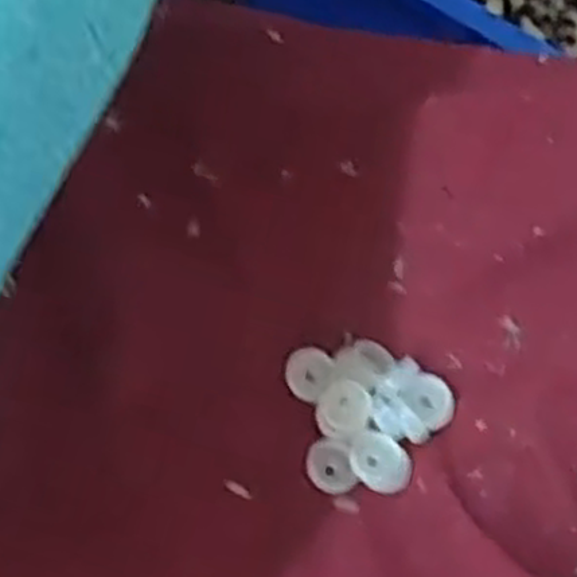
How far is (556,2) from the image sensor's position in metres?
0.84

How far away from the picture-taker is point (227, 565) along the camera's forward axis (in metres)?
0.31

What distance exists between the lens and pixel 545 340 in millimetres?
333

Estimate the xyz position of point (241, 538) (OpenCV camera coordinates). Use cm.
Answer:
(-1.5, 7.8, 32.0)

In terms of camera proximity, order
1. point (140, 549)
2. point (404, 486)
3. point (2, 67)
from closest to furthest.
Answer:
point (2, 67), point (140, 549), point (404, 486)

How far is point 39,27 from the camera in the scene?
0.628ft

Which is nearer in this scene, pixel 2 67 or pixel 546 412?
pixel 2 67

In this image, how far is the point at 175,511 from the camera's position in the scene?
319mm

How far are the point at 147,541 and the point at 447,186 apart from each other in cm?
15.0

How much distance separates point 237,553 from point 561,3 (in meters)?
0.66

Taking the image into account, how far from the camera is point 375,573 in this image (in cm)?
32.0

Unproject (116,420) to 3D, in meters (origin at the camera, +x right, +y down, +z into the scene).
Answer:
(-0.056, 0.043, 0.329)

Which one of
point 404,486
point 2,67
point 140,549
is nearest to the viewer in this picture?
point 2,67

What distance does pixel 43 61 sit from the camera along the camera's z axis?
19.4 cm

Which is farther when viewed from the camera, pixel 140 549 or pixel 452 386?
pixel 452 386

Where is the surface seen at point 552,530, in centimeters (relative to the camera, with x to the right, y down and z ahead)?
(8.2, 7.5, 32.8)

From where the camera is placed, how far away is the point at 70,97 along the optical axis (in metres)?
0.20

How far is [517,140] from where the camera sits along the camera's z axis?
0.34 metres

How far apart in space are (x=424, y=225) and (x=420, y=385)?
0.05 metres

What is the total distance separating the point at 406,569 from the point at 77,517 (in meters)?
0.10

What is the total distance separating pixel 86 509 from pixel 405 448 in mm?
107

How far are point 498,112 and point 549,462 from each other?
114 millimetres
